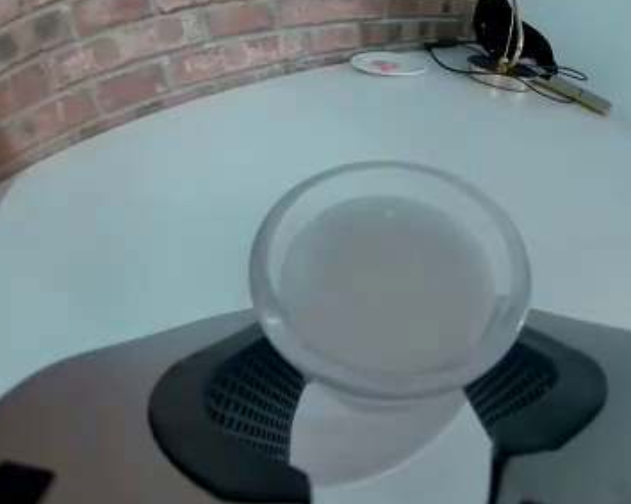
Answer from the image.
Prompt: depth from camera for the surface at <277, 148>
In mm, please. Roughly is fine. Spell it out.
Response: Two hundred eighty-seven millimetres

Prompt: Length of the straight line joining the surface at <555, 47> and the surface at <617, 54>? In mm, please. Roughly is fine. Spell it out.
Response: One hundred eighty-one millimetres

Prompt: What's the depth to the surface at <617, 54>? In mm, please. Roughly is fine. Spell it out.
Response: Two hundred seventy-five millimetres

